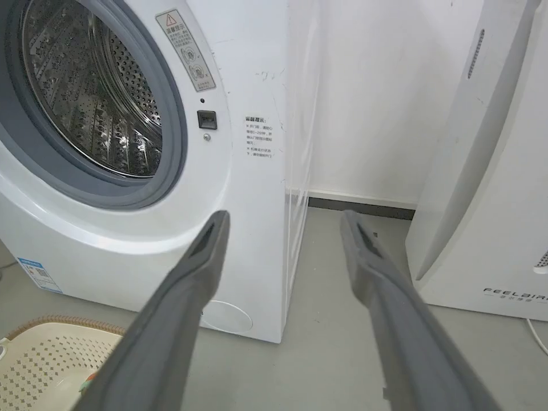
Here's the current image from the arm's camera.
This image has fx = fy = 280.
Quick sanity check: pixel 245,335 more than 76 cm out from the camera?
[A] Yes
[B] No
[B] No
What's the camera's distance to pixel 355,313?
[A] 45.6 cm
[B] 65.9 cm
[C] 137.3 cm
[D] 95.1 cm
[B] 65.9 cm
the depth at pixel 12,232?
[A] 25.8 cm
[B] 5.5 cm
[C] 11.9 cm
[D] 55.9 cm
[D] 55.9 cm
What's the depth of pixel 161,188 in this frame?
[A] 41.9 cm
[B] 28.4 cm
[A] 41.9 cm
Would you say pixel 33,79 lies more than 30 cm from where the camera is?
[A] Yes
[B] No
[A] Yes
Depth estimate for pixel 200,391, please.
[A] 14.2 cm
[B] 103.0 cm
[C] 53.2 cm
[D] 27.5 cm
[C] 53.2 cm
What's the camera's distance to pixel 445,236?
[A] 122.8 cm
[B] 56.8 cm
[B] 56.8 cm
